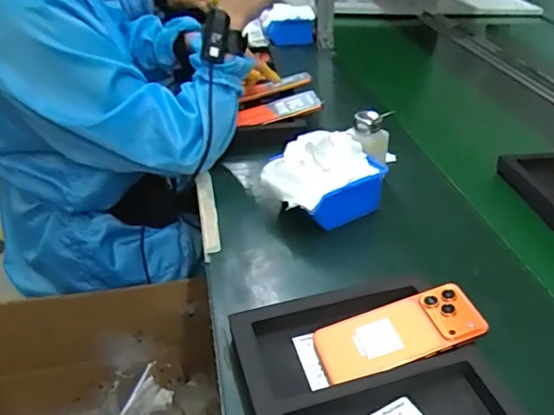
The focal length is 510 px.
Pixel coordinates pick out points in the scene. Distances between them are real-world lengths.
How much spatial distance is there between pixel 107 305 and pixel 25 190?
0.230 m

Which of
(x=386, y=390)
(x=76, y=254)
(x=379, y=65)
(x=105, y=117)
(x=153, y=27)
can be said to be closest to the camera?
(x=386, y=390)

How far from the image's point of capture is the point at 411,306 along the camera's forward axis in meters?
0.511

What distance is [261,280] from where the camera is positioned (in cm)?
60.7

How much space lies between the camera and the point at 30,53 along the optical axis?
2.416ft

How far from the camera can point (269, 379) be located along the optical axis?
1.512 ft

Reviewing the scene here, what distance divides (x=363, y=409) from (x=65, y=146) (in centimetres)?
59.7

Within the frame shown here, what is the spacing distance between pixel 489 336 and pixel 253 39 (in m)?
1.131

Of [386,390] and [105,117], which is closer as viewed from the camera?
[386,390]

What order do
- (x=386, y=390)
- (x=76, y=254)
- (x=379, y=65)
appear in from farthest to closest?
1. (x=379, y=65)
2. (x=76, y=254)
3. (x=386, y=390)

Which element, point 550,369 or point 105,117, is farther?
point 105,117

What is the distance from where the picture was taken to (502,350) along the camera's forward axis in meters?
0.487

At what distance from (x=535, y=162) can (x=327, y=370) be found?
0.577 meters

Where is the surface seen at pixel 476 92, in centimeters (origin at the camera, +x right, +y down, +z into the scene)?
(65.0, -37.0, 164.5)

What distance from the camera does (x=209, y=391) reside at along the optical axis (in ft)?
3.887

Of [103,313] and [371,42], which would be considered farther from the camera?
[371,42]

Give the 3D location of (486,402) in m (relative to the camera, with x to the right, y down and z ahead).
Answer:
(0.186, 0.173, 0.415)

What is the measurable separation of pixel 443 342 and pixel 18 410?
94.7 cm

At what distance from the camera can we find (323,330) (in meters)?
0.510

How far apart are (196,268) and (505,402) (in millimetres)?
718

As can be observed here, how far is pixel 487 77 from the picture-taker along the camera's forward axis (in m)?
1.642

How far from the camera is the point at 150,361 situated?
108.1cm

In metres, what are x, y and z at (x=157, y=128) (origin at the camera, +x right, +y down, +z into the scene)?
(-0.163, -0.107, 0.782)
